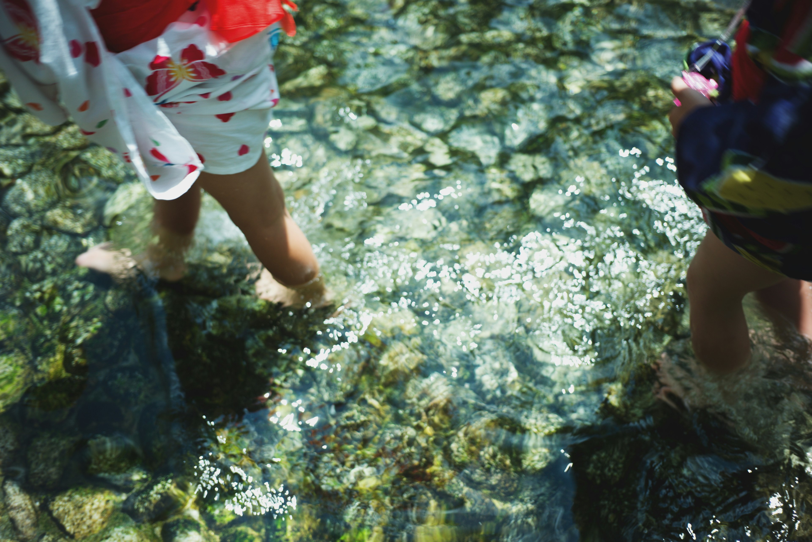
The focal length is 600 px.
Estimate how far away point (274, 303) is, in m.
1.220
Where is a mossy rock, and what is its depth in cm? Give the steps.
Location: (156, 501)
Opposite edges: (124, 511), (183, 492)
Size in pixels = sqrt((183 - 124)**2 + (511 - 492)**2) = 62 px
Actual size ~ 10.0 cm
Distance from the camera = focal length * actual size / size in pixels = 600 * 10.0 / 62 = 96.8 cm
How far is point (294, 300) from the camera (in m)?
1.207
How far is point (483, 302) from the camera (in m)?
1.207
